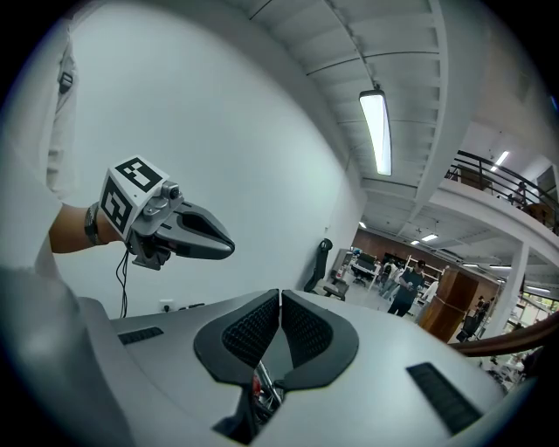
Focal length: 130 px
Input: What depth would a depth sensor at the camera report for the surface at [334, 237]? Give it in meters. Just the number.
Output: 2.2
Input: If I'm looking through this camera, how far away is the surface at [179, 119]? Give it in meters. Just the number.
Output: 0.5
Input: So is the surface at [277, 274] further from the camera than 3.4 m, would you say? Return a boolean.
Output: False
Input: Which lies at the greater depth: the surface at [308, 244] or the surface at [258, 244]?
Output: surface at [308, 244]
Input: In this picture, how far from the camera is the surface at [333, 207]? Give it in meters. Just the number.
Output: 1.8
